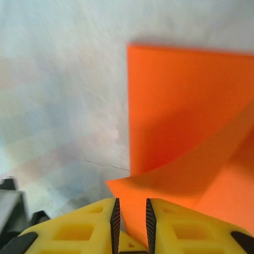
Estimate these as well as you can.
> Find which of the spot at pixel x=72, y=14 and the spot at pixel x=185, y=30 lies farther from the camera.
spot at pixel x=72, y=14
> Find which of the spot at pixel x=19, y=166 and the paper @ x=204, y=116 lies farther from the camera.
spot at pixel x=19, y=166
> Find which of the spot at pixel x=135, y=209 and the spot at pixel x=131, y=20 lies farther from the camera.
spot at pixel x=135, y=209
> How far away does the spot at pixel x=219, y=154 sit from the point where this was shot (meters)? Number only.
0.096
> Camera-to-spot at pixel x=204, y=87 range (meters)? Number only.
0.091
> Please compute the straight-line distance between the paper @ x=204, y=116 and the spot at pixel x=72, y=14. (in meters) Number only.
0.102
